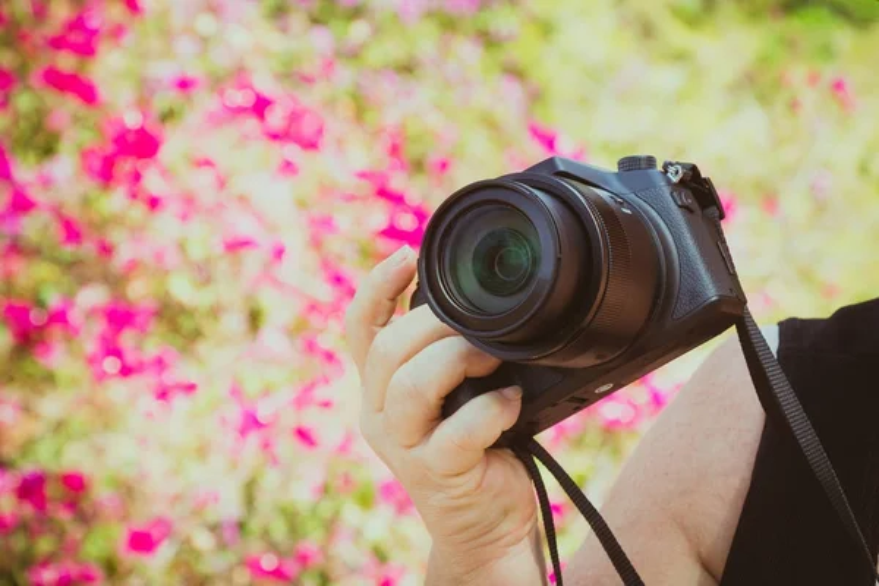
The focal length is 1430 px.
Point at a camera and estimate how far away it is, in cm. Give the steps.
Location: (577, 279)
Endpoints: (410, 305), (727, 246)
Apparent size = √((727 - 410)² + (305 - 246)²) = 322 px
True size ≈ 12.2 cm
Distance = focal length · true size / apparent size = 1430 · 12.2 / 322 = 54.2 cm
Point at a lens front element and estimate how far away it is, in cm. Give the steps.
Location: (492, 258)
Endpoints: (478, 312), (504, 205)
Apparent size = √((504 - 478)² + (312 - 205)²) = 110 px
True size ≈ 4.1 cm
Distance = focal length · true size / apparent size = 1430 · 4.1 / 110 = 53.3 cm
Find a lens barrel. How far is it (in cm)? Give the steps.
Location: (539, 270)
Endpoints: (422, 246), (657, 290)
Apparent size = √((657 - 422)² + (290 - 246)²) = 239 px
True size ≈ 8.9 cm
Distance = focal length · true size / apparent size = 1430 · 8.9 / 239 = 53.3 cm
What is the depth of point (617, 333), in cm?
54.7
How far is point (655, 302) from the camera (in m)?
0.561
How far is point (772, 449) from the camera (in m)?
0.647
